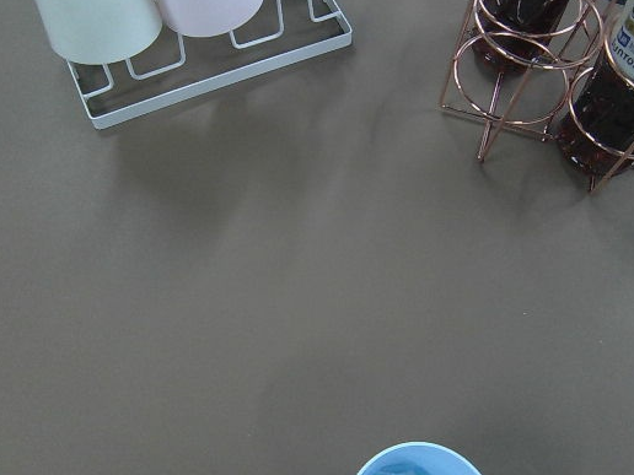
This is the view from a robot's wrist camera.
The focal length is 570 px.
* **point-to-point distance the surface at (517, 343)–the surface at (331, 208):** 6 in.
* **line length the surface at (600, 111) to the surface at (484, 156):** 4 in.
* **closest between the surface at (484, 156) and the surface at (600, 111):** The surface at (600, 111).
